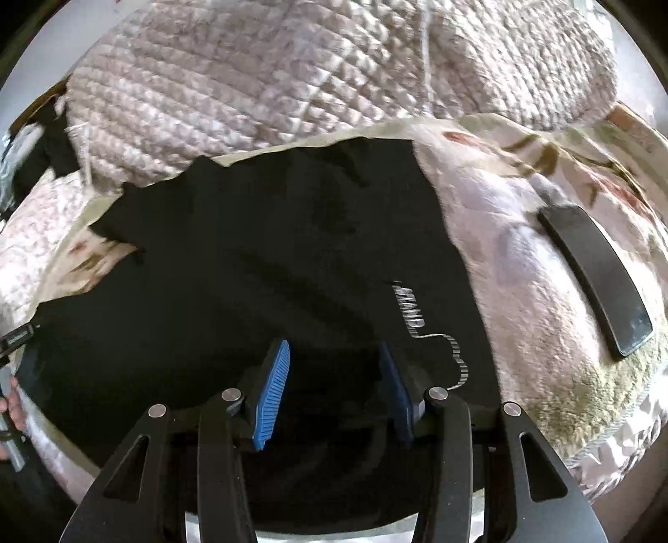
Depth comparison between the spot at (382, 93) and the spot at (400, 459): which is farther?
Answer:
spot at (382, 93)
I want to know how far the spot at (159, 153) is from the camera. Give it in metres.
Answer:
0.388
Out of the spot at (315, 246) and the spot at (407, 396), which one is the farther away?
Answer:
spot at (315, 246)
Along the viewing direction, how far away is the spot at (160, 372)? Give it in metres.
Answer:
0.142
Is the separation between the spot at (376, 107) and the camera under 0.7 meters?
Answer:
Yes
